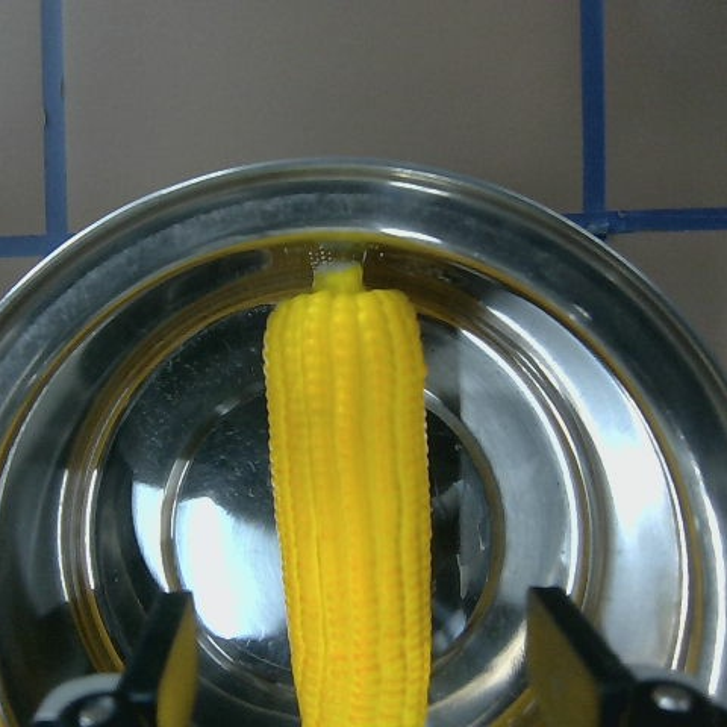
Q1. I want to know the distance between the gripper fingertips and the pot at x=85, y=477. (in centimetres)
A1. 14.0 centimetres from the fingertips.

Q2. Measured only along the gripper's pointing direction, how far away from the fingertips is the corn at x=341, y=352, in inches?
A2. Close to 2.5 inches.

